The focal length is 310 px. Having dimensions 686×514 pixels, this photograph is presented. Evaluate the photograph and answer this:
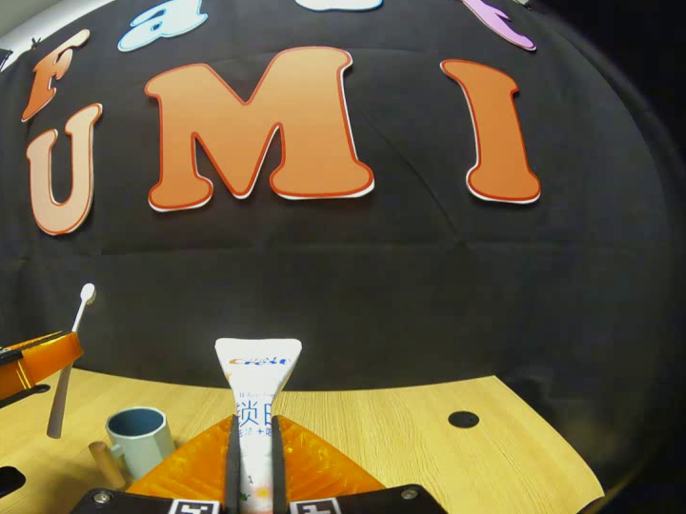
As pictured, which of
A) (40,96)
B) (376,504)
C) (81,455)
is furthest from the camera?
(40,96)

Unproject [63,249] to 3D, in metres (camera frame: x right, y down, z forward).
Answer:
(-0.573, -0.036, 0.439)

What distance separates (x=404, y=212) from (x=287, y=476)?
16.16 inches

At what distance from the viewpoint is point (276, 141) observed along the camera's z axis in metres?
0.420

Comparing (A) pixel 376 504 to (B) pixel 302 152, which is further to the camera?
(B) pixel 302 152

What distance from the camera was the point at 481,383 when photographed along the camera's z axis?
0.495m

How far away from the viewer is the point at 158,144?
16.48 inches

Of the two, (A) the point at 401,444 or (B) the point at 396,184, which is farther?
(B) the point at 396,184

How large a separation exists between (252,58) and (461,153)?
37.5 cm

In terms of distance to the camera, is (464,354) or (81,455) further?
(464,354)

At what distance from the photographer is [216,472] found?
71mm

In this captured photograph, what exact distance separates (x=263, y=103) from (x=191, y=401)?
58.7 centimetres

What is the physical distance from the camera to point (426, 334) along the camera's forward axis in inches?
18.96

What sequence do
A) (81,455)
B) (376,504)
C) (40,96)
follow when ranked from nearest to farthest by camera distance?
(376,504), (81,455), (40,96)

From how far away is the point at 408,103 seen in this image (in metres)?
0.414

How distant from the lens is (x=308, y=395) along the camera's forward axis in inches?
19.01

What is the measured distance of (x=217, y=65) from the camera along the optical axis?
1.319 ft

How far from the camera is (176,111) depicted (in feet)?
1.341

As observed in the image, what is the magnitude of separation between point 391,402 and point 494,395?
19.8 centimetres

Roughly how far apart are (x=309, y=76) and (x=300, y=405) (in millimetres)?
605

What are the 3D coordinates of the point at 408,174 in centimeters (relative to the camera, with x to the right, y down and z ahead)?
(10.2, -13.6, 43.0)

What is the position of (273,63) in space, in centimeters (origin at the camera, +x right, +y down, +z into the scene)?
(-7.9, -36.7, 40.1)

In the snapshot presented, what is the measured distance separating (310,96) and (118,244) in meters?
0.441
